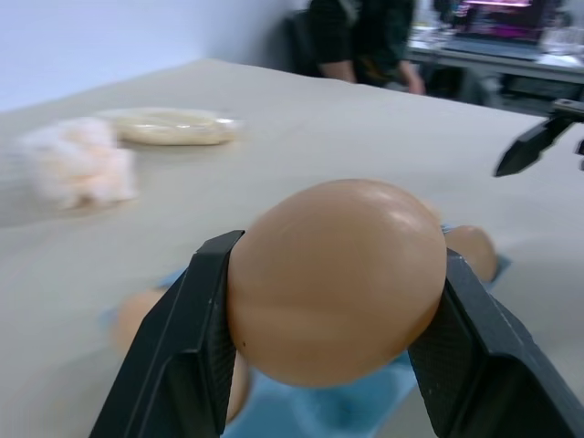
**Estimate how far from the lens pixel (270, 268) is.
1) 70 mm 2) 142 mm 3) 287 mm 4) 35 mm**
1) 70 mm

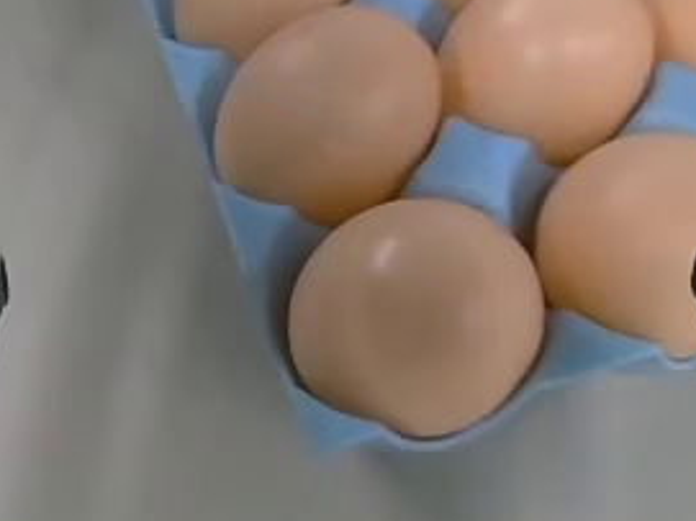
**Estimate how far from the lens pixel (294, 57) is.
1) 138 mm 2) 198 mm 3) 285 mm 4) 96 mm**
1) 138 mm

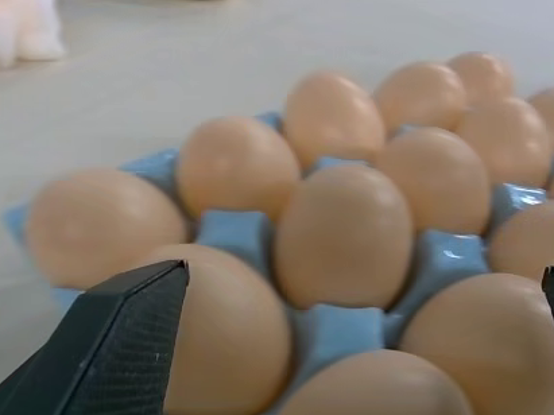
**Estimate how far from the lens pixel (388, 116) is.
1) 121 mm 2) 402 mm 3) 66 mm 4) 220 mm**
4) 220 mm

